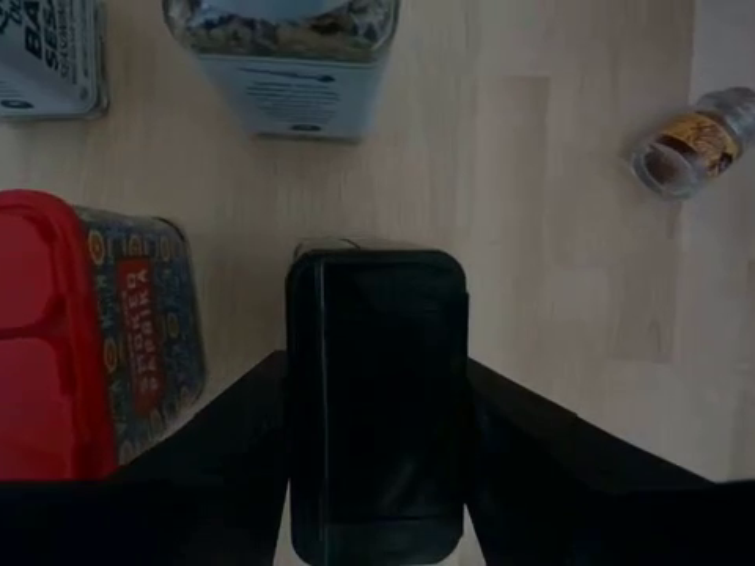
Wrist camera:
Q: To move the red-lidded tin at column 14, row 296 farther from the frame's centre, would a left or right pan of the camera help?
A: right
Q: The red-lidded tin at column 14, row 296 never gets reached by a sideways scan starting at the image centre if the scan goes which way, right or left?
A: right
